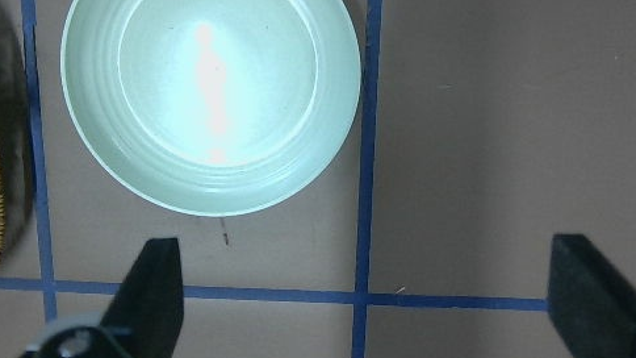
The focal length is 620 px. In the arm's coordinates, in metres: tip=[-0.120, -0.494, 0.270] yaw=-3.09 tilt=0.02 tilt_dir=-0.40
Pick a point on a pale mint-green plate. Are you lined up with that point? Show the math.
Pale mint-green plate: at (212, 65)
Spot straight below the gripper: (354, 86)
Offset right in the picture ≈ -0.097 m
Offset up in the picture ≈ 0.012 m
Picture right, in the arm's axes = (cos(yaw), sin(yaw)) = (cos(-3.09), sin(-3.09)) = (-0.999, -0.052)
Picture up, in the arm's axes = (-sin(yaw), cos(yaw)) = (0.052, -0.999)
Move = offset right * picture right + offset up * picture up = -0.097 * (-0.999, -0.052) + 0.012 * (0.052, -0.999) = (0.098, -0.007) m
Goal = tip + move = (-0.120, -0.494) + (0.098, -0.007) = (-0.022, -0.501) m
Length of the move = sqrt(0.098^2 + (-0.007)^2) = 0.098 m
Lined up (within 0.02 m)? 0.098 >= 0.02, so no
